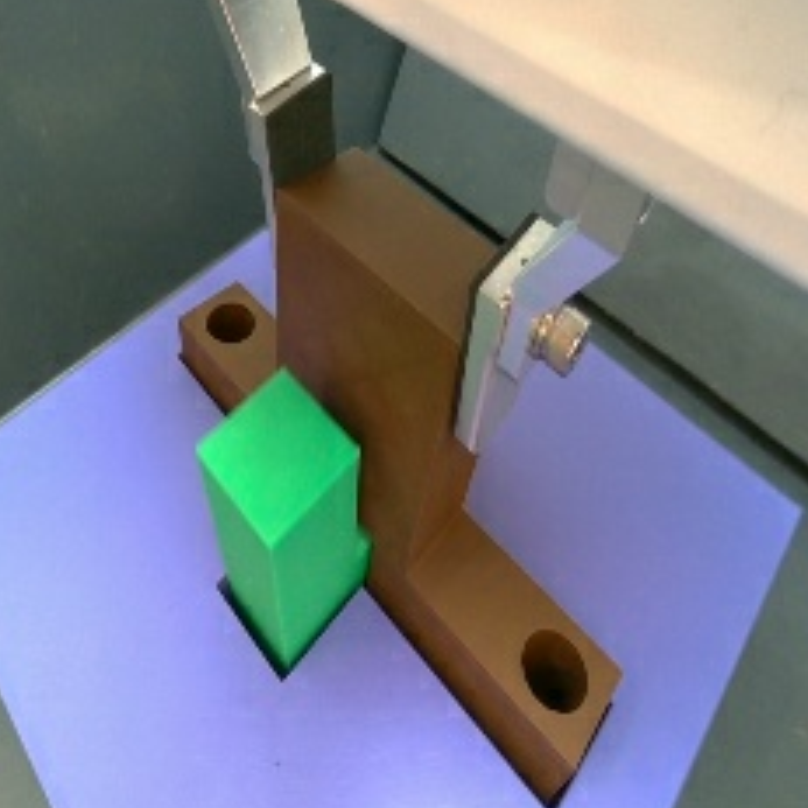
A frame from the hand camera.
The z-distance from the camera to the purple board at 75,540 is 7 inches.
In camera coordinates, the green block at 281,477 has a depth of 5 inches.
